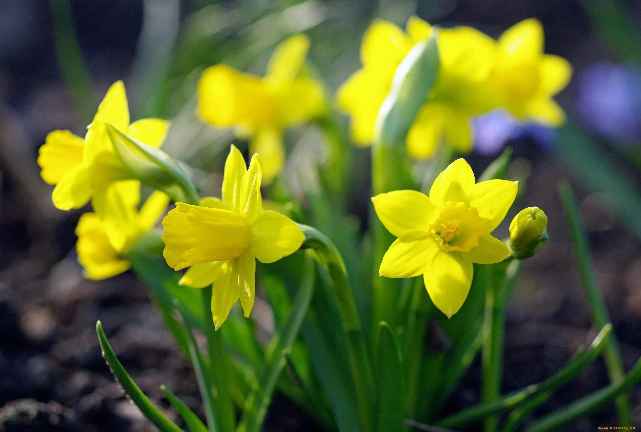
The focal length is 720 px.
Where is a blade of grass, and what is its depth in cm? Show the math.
Location: (594, 293)
Endpoints: (563, 182), (629, 424)
Span in pixels = √((629 - 563)² + (424 - 182)²) = 251 px
Physical span ≈ 9.0 cm
Distance from the camera = focal length · physical span / span in pixels = 720 · 9.0 / 251 = 25.8 cm
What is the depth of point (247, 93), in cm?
32.1
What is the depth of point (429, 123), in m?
0.292
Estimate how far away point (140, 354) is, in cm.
33.1
